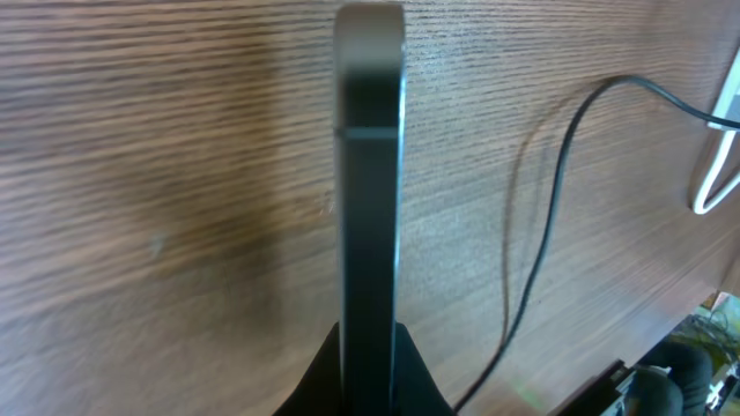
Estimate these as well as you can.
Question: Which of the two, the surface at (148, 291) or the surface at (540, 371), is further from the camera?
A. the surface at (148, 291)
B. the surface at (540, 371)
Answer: B

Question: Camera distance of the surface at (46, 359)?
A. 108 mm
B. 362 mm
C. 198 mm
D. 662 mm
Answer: A

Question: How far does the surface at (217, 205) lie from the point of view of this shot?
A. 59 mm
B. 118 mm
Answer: B

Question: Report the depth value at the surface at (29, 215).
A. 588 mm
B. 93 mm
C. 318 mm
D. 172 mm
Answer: B

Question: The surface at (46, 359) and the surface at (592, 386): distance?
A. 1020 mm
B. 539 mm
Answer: B

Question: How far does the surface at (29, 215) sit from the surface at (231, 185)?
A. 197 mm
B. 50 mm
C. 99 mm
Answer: B

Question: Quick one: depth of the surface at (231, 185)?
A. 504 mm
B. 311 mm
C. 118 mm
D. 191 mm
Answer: C

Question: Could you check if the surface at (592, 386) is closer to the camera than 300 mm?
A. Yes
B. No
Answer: B

